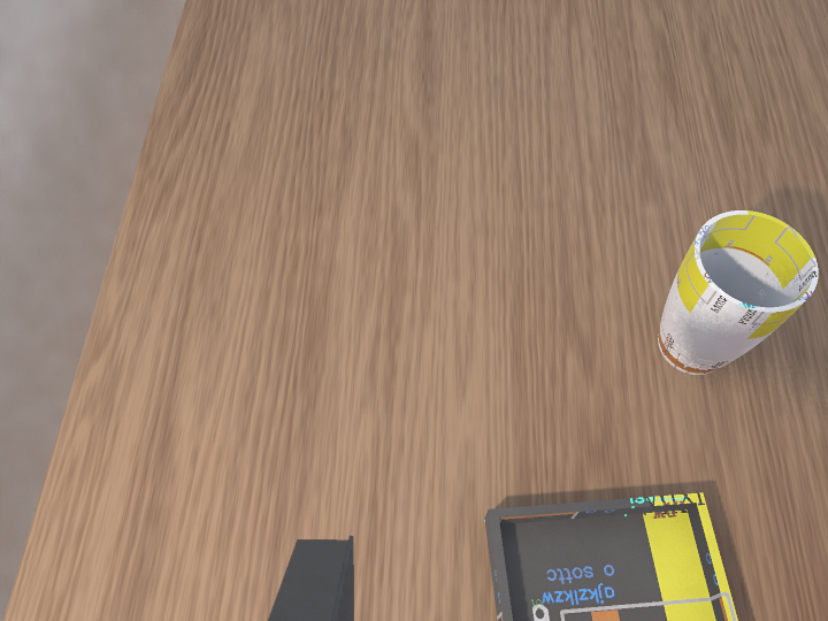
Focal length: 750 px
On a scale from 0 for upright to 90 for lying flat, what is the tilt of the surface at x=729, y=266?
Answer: 5 deg
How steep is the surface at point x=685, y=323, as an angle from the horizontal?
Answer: 85 deg
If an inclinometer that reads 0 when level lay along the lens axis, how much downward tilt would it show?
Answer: 60 deg
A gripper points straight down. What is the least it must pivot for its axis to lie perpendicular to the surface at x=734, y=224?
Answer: 89 deg
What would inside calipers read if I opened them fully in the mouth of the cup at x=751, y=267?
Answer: 46 mm
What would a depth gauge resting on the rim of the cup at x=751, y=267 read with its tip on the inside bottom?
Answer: 70 mm
